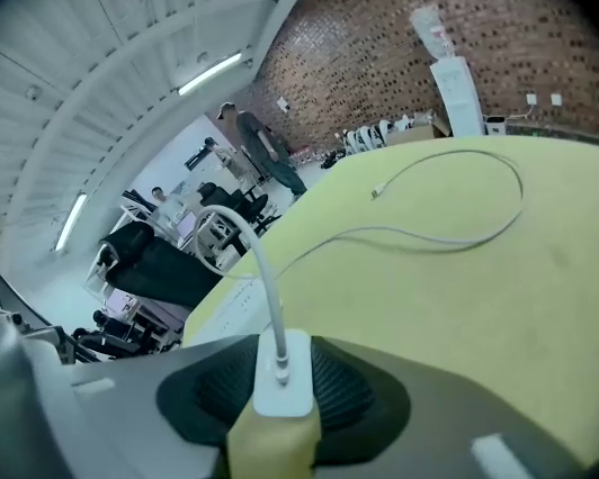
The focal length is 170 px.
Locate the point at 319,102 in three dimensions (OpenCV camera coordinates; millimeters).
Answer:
(373, -2375, 2544)

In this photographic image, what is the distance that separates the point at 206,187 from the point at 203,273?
1763 millimetres

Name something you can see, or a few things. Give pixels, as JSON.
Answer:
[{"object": "white charger", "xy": [282, 378]}]

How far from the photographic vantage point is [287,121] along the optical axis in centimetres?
349.1

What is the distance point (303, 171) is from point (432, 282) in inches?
158.02

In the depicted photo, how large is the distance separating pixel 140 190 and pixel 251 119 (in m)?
4.942

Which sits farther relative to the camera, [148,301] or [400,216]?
[148,301]

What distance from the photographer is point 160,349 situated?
174.3 centimetres

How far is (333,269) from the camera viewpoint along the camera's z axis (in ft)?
0.624

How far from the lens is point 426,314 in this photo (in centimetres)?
10.2

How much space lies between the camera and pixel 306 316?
0.162 metres

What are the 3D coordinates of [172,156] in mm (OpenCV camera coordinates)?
(-3960, -2730, 4332)

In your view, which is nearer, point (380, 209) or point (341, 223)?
point (380, 209)

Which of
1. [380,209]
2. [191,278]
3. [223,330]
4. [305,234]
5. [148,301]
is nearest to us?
[223,330]

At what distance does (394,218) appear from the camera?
0.624 ft

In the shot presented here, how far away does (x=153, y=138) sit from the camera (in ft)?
7.524

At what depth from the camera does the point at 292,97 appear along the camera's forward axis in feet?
9.212

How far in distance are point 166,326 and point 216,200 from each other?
7.943 feet
